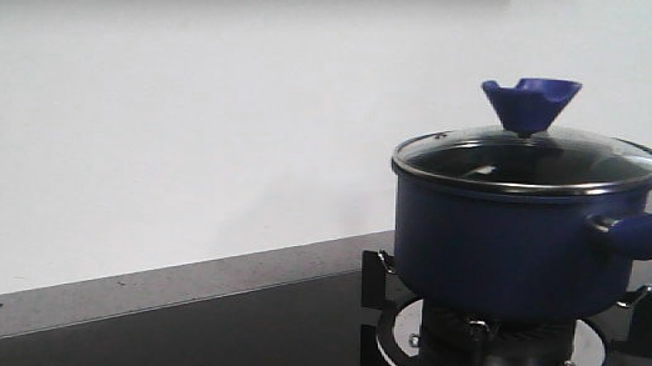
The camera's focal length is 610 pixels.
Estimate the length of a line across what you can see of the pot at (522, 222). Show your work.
Actual size ≈ 15.4 cm
Opposite edges: (555, 80), (561, 320)
Size in the image = √((561 − 555)² + (320 − 80)²) = 240 px
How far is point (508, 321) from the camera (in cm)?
37.6
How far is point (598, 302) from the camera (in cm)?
36.5
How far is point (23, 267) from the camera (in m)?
0.564
